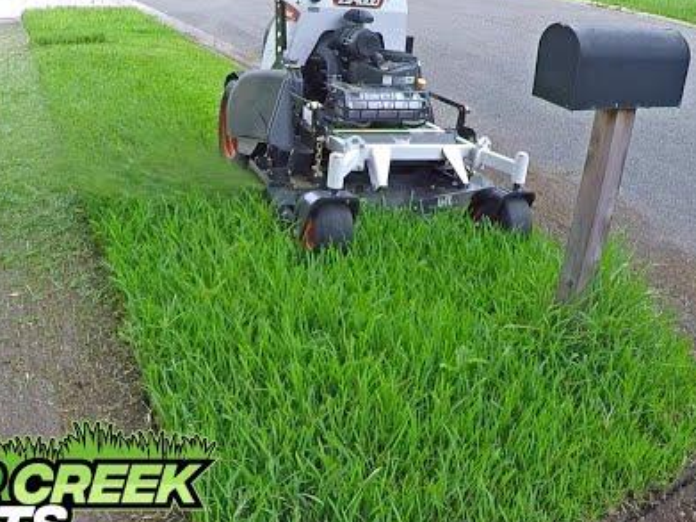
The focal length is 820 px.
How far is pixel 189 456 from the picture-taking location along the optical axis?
2126 millimetres

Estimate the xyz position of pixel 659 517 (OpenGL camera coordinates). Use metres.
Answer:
(0.90, -0.74, -2.44)

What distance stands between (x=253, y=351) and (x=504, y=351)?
2.81ft

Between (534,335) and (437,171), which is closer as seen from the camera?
(534,335)

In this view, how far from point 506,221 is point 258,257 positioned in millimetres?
1183

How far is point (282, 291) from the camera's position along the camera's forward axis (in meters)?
3.10

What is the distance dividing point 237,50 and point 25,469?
7.69 m

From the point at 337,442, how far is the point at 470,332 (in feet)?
2.54

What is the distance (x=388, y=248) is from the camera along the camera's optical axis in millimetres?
3547

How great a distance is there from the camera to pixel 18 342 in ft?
9.49

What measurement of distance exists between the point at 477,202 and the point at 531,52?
17.9ft

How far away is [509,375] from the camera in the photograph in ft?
9.08

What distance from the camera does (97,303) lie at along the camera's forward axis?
126 inches

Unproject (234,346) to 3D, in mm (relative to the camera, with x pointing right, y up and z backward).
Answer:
(-388, -290, -2800)

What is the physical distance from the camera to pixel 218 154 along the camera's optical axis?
15.9 feet

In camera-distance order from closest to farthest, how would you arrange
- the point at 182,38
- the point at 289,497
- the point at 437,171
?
the point at 289,497
the point at 437,171
the point at 182,38

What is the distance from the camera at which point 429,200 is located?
3951mm

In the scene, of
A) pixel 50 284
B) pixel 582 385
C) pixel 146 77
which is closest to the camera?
pixel 582 385

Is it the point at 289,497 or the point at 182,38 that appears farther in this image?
the point at 182,38

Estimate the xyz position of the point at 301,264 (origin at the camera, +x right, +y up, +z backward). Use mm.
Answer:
(-187, -14, -3314)

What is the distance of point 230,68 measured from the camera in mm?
7794

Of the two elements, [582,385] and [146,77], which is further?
[146,77]

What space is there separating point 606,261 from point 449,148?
2.84ft
